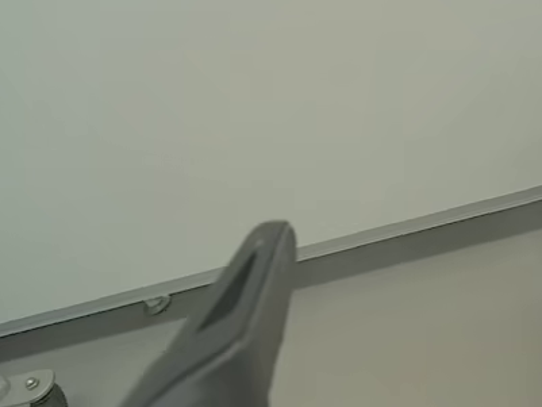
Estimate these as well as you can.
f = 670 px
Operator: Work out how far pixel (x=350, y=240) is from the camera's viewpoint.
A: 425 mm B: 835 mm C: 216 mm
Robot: B
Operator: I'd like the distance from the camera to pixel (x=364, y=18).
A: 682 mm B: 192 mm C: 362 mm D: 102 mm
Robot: A
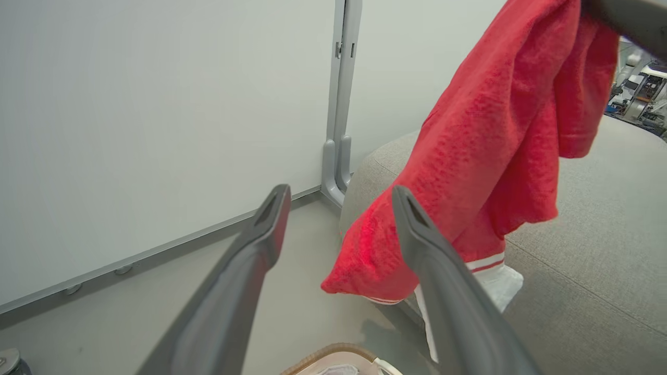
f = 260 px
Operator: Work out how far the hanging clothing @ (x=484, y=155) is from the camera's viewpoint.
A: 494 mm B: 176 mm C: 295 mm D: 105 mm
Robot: B
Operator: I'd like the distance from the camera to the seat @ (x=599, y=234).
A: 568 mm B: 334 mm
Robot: B
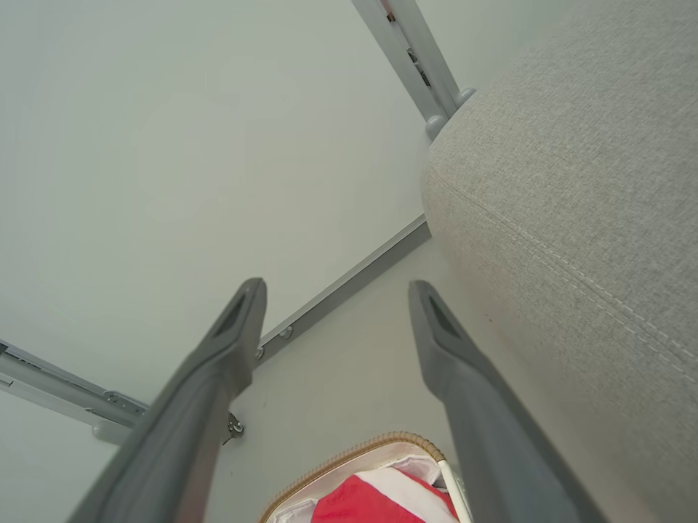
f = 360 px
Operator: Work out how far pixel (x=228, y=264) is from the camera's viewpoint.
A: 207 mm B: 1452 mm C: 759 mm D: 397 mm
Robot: C
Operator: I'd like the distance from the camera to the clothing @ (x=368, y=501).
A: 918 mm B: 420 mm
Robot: B
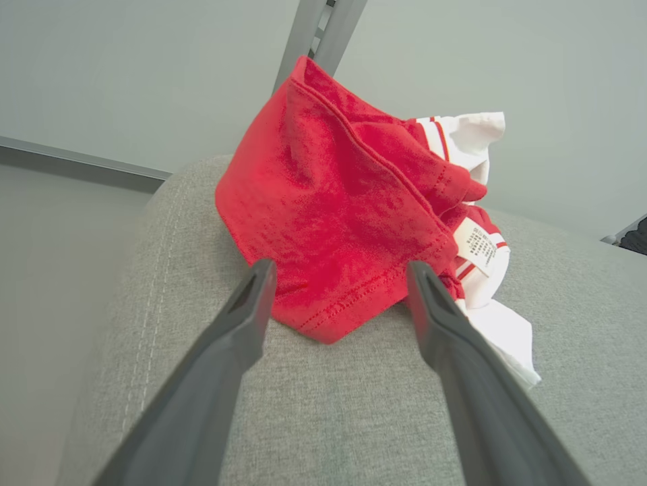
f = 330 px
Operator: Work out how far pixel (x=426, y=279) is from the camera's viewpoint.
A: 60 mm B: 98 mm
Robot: B
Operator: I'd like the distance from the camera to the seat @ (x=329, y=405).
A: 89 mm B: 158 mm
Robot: B
